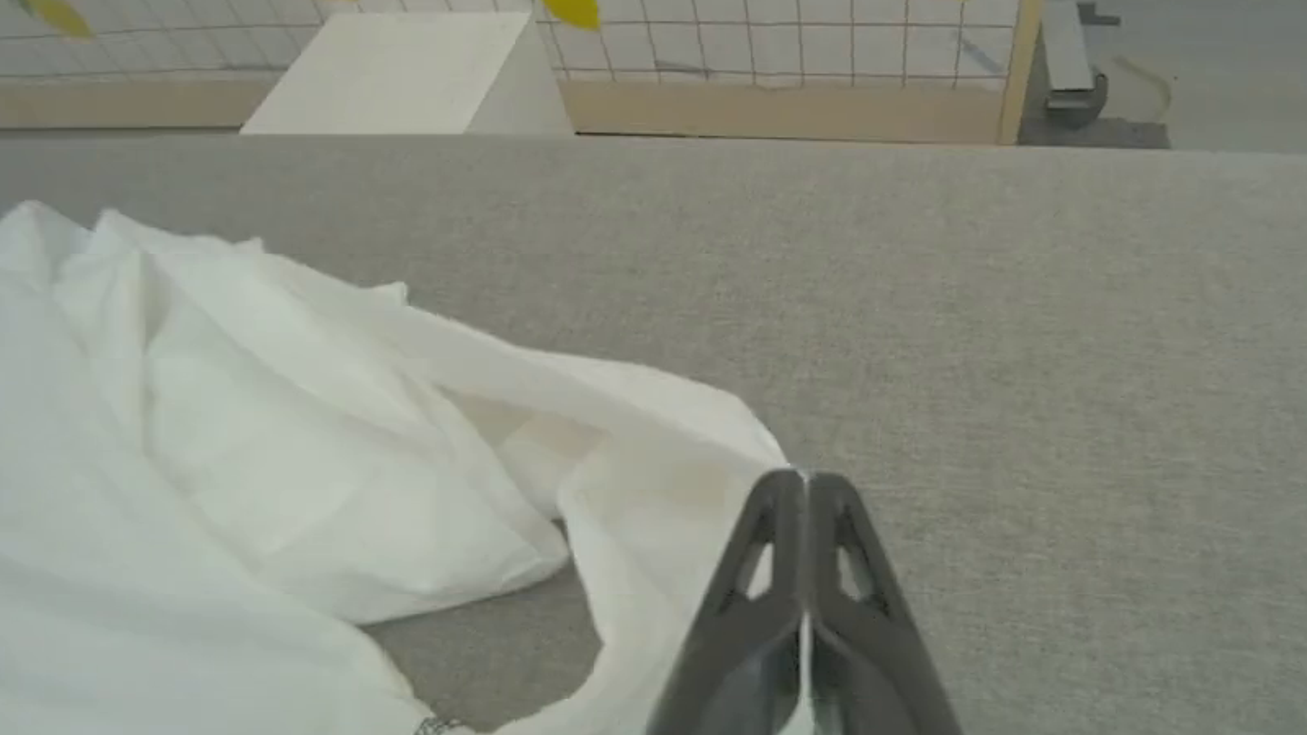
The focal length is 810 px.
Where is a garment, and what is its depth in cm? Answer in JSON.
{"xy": [141, 490], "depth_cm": 19.3}
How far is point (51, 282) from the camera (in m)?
0.229
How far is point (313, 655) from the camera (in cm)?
18.0
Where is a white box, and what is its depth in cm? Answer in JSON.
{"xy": [403, 72], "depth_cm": 74.3}
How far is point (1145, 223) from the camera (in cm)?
25.8
